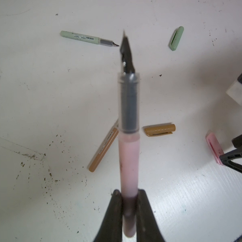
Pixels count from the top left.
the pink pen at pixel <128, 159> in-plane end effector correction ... 1 mm to the left, then 37 mm up
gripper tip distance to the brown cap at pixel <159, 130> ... 163 mm
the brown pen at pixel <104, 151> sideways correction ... 44 mm to the left
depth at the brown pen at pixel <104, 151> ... 234 mm
